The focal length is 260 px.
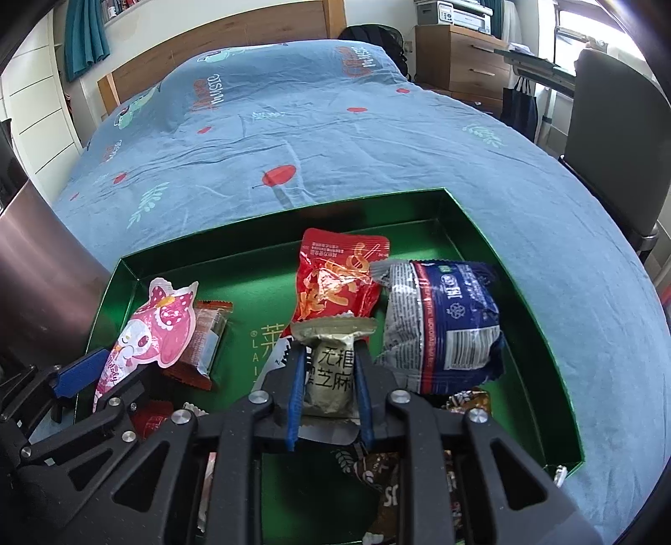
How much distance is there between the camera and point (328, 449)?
11.1 centimetres

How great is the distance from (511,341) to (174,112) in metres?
1.077

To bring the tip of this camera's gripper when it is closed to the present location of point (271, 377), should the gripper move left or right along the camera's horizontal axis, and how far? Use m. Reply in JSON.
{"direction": "left", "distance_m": 0.022}

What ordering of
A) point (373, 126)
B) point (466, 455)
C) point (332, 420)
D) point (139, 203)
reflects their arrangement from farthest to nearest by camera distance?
point (373, 126) > point (139, 203) > point (332, 420) > point (466, 455)

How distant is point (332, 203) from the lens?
0.612ft

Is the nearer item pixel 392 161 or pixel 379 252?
pixel 379 252

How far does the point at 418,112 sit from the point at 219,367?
52.9cm

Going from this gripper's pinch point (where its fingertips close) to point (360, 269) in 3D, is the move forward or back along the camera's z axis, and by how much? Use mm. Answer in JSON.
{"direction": "forward", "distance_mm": 42}

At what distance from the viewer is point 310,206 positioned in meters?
0.186

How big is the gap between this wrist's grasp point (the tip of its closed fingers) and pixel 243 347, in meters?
0.060

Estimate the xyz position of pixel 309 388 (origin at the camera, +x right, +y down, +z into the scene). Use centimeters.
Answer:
(-0.8, 4.5, 10.0)

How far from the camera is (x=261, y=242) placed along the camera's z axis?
7.88 inches

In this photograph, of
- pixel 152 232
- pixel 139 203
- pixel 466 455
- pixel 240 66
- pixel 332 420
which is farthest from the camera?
pixel 240 66

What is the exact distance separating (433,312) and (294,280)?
0.340 feet

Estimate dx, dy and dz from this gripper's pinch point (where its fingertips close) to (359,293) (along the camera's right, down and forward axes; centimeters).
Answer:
(1.8, -2.9, 2.8)

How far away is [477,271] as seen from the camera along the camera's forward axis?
0.418 feet

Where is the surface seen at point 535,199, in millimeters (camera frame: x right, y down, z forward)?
(229, -90, 206)

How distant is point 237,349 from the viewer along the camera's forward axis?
0.503ft

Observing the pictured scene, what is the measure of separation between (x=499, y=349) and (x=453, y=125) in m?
0.420

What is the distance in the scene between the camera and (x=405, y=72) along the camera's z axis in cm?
111.5

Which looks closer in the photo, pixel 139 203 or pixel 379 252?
pixel 379 252

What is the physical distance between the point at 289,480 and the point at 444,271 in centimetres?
13.4

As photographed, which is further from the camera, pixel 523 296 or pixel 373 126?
pixel 373 126

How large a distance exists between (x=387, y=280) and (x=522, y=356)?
9.8cm

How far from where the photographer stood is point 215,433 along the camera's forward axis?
0.061 m

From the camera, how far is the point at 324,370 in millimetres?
101

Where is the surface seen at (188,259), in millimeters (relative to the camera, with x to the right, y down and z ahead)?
(-120, -18, 200)
